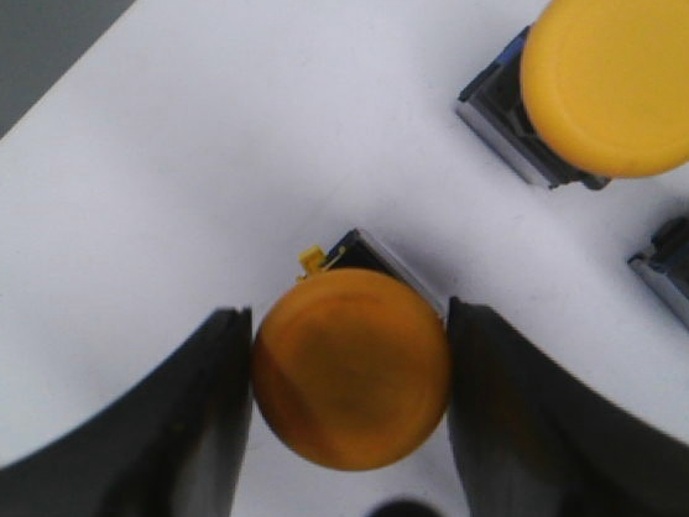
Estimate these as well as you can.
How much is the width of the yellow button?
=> 3.9 cm
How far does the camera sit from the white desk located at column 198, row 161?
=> 18.8 cm
